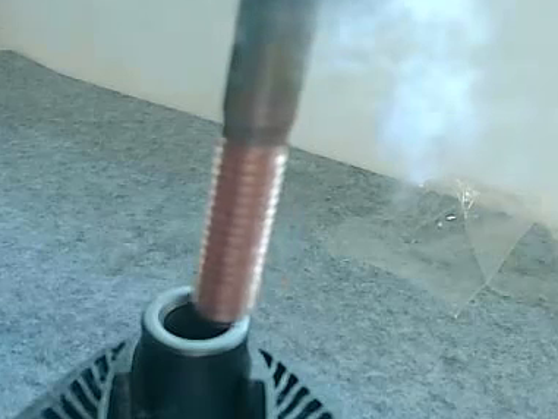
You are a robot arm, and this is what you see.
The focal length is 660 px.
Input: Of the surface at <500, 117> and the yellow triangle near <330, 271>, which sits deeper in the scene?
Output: Yellow triangle not found
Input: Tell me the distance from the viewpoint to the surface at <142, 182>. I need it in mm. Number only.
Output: 479
